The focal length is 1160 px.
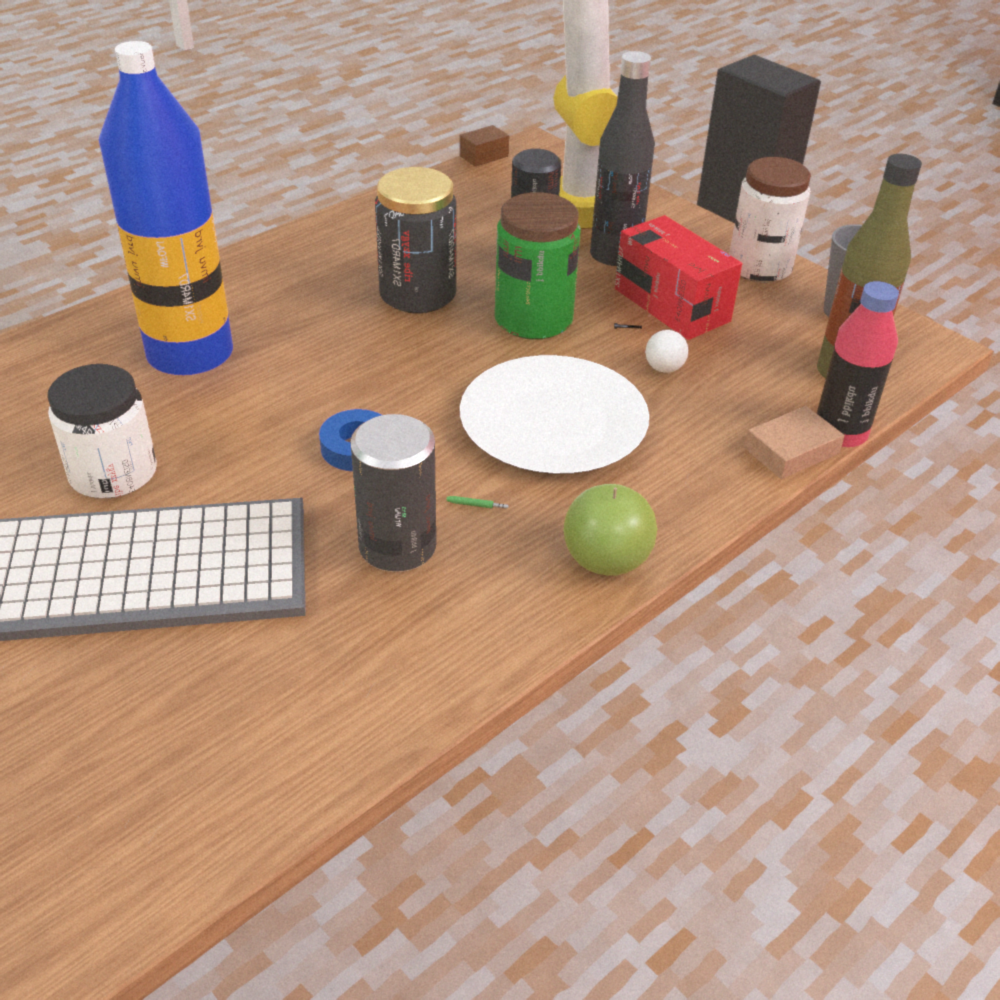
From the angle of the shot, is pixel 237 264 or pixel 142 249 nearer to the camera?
pixel 142 249

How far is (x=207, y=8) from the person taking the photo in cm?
407.2

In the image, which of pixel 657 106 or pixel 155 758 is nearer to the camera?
pixel 155 758

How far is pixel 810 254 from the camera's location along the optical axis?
2.946 meters

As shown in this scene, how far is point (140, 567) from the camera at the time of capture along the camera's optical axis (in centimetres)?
94.5

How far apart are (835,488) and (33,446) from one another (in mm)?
1630

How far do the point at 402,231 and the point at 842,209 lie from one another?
2247mm

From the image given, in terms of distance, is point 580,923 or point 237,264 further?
point 580,923

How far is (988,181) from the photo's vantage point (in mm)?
3266

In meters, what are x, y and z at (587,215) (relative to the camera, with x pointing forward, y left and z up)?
(1.385, -0.104, 0.339)

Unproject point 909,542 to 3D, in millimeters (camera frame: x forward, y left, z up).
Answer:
(2180, -768, -80)

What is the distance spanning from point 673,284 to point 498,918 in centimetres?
91.2

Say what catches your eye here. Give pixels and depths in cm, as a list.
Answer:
- jar [770,218]: 126.2 cm
- box [677,276]: 120.7 cm

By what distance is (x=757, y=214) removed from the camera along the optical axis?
126.6 centimetres

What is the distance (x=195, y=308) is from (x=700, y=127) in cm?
268.2

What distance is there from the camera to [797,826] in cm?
172.6

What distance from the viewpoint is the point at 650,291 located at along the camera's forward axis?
4.111 feet

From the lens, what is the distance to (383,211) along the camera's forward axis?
118.7 cm
